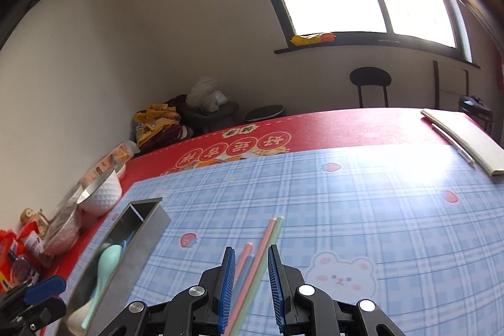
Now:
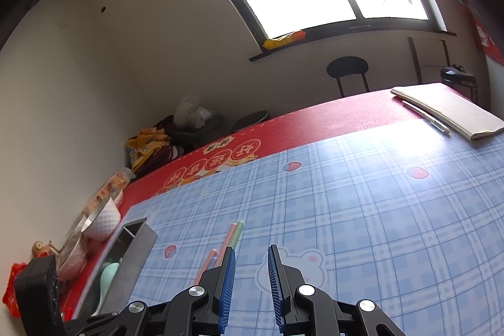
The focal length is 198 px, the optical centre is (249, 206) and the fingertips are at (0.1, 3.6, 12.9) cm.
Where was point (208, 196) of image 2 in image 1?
[234, 183]
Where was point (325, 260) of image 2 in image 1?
[375, 269]
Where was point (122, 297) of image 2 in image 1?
[126, 287]
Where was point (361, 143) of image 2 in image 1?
[397, 157]
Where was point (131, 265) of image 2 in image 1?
[139, 250]
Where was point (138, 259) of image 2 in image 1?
[148, 245]
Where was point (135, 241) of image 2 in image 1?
[146, 224]
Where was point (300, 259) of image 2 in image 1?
[351, 266]
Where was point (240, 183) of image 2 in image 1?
[273, 175]
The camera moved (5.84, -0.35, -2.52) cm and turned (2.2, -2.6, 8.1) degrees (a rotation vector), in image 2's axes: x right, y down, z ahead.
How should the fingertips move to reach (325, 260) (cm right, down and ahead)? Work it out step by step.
Same point in image 1: (375, 269)
Lens distortion: too large to triangulate
Depth by eye ≈ 16.2 cm
Right of the camera ≈ 6.7 cm
Down from the camera ≈ 4.7 cm
From the fingertips = (right, down, depth) − fingertips = (6.7, 4.7, 16.2) − (0.1, 3.6, 12.9) = (6.6, 1.1, 3.3) cm
Between the fingers? no
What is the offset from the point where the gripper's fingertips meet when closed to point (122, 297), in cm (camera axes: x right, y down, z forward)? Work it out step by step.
Same point in image 1: (126, 287)
Lens distortion: too large to triangulate
Depth by eye ≈ 22.7 cm
Right of the camera ≈ -19.0 cm
Down from the camera ≈ 13.5 cm
From the fingertips = (right, down, depth) − fingertips = (-19.0, 13.5, 22.7) − (0.1, 3.6, 12.9) = (-19.1, 9.9, 9.8) cm
Between the fingers? no
